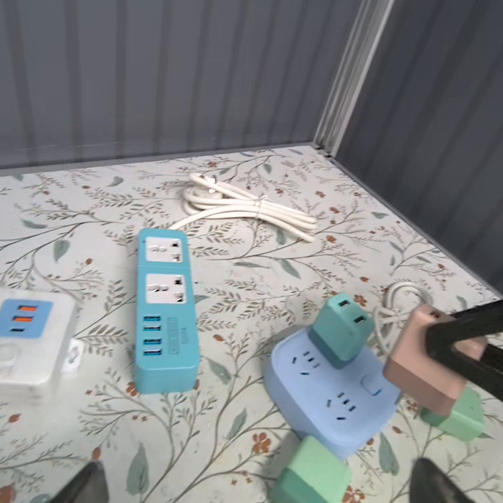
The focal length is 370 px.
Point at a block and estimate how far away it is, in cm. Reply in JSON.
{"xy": [310, 486], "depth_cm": 24.7}
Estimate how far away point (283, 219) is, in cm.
47.1
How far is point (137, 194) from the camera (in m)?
0.47
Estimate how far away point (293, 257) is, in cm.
45.9
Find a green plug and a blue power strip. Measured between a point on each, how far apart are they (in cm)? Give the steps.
Green plug: pixel (464, 424), depth ≈ 32.1 cm
Blue power strip: pixel (166, 320), depth ≈ 30.7 cm
Offset across the image ≈ 26.8 cm
Depth offset = 32.1 − 30.7 = 1.4 cm
Straight-line distance = √(offset across the image² + depth offset²) = √(26.8² + 1.4²) = 26.8 cm
